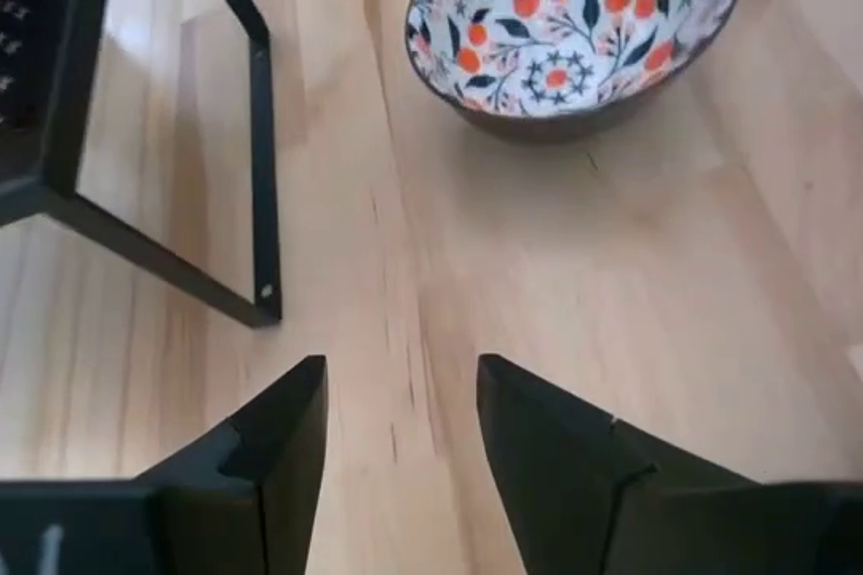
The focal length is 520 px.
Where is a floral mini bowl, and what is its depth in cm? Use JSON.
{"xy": [544, 66], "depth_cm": 24.3}
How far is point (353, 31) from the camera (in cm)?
31.2
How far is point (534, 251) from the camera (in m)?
0.222
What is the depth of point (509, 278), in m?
0.221
